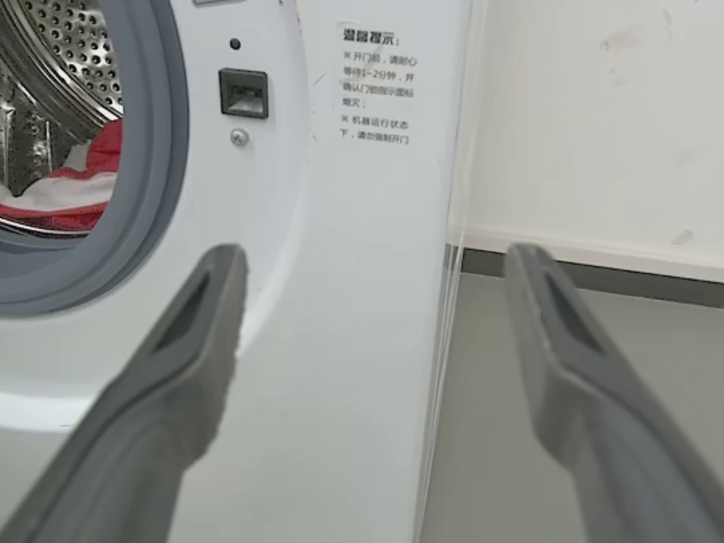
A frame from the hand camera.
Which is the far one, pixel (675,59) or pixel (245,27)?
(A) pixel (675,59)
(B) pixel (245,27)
(A)

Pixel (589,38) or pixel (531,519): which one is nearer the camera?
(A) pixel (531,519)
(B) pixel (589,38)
(A)

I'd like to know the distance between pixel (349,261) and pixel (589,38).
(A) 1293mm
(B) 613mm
(B)

